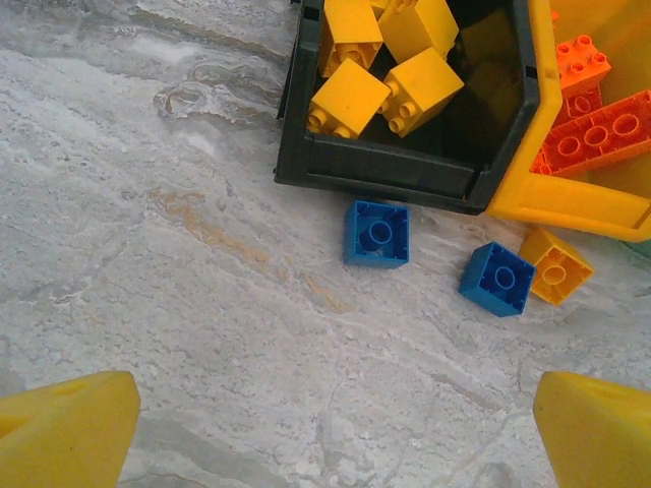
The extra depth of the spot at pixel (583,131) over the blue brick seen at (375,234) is 0.042 m.
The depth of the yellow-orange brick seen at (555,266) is 0.238 m.
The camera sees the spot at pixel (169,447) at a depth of 0.182 m.
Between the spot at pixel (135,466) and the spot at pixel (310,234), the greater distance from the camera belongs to the spot at pixel (310,234).
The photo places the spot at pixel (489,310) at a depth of 0.237 m.
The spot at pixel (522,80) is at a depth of 0.195 m.
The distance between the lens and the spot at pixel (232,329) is 0.203 m.
